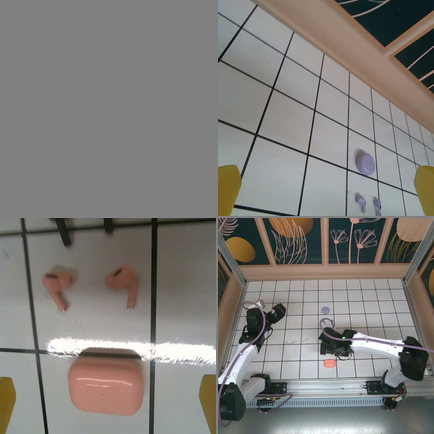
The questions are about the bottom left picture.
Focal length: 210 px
[request] What gripper opening do I need for the salmon-orange charging case located at [105, 385] (cm)? No need to be exact. Digits only.
[reply] 6
[request] What is the depth value of the salmon-orange charging case located at [105, 385] (cm)? No need to be exact. Digits only.
[reply] 16
